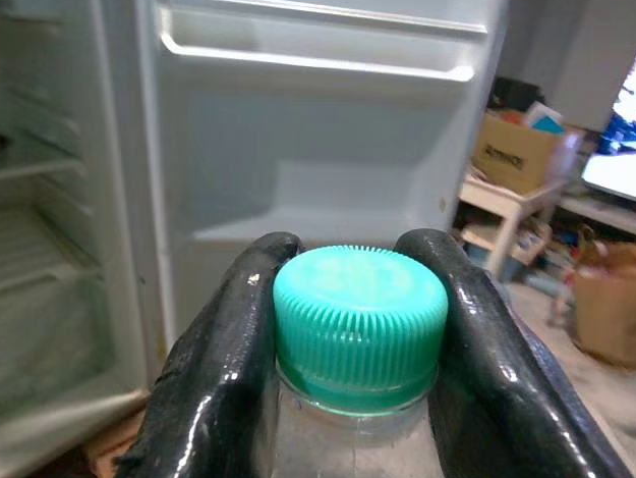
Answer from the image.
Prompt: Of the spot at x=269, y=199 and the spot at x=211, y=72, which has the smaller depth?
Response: The spot at x=211, y=72.

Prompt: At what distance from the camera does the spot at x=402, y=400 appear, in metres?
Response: Approximately 0.069m.

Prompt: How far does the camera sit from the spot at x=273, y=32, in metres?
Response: Approximately 0.419m.

